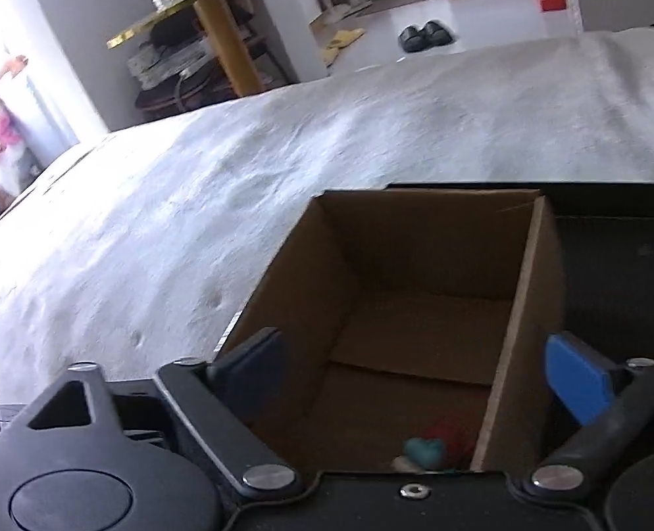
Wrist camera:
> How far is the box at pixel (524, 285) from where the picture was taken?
The box at pixel (524, 285) sits about 19.7 cm away.
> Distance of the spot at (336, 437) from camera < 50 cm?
Yes.
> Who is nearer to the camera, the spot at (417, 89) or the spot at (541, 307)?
The spot at (541, 307) is nearer.
